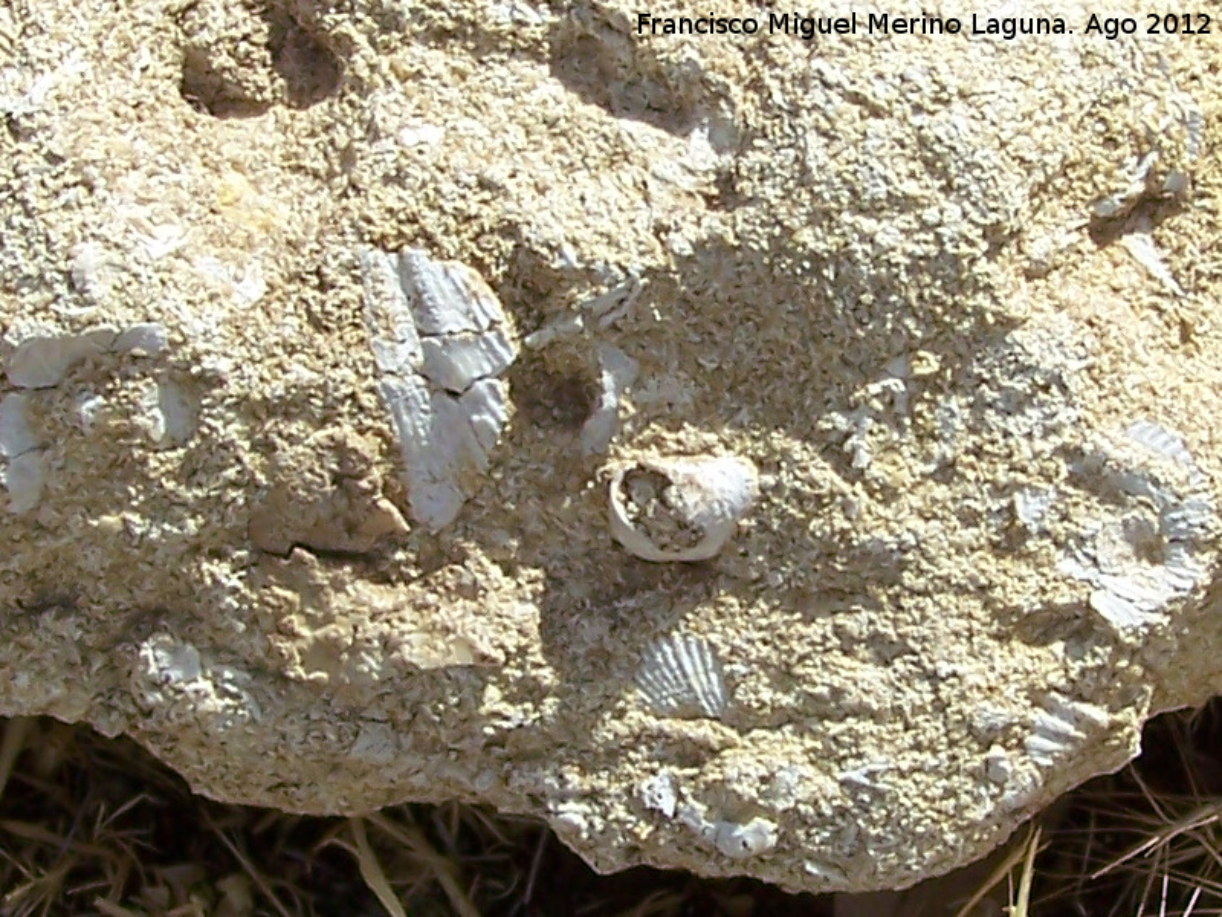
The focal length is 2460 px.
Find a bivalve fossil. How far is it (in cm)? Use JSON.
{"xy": [680, 505], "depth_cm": 39.8}
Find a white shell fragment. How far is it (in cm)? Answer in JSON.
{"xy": [437, 372], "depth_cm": 39.4}
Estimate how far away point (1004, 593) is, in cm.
40.6
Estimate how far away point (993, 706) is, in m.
0.41
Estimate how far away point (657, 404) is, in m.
0.40
